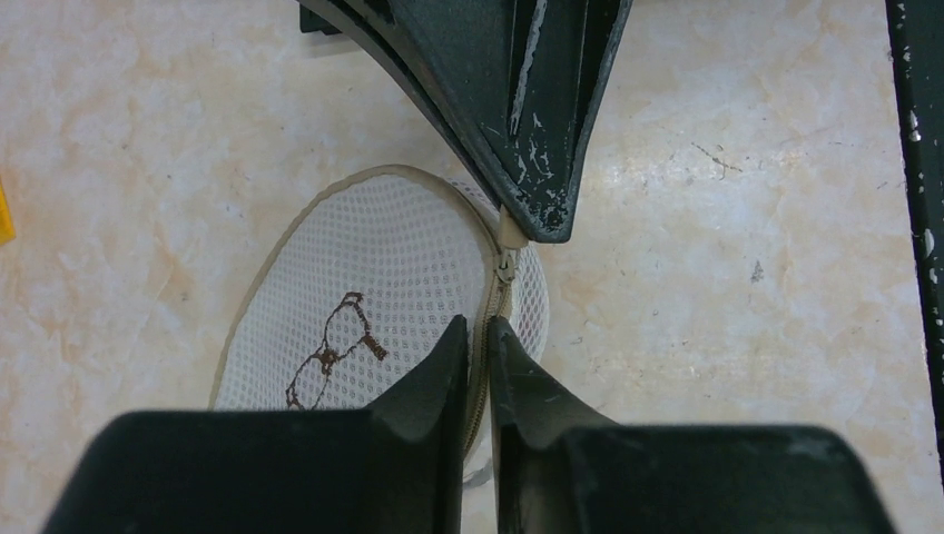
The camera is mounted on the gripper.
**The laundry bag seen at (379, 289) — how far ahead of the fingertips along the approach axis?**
1.3 in in the pointing direction.

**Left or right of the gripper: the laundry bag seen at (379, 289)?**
Confirmed: left.

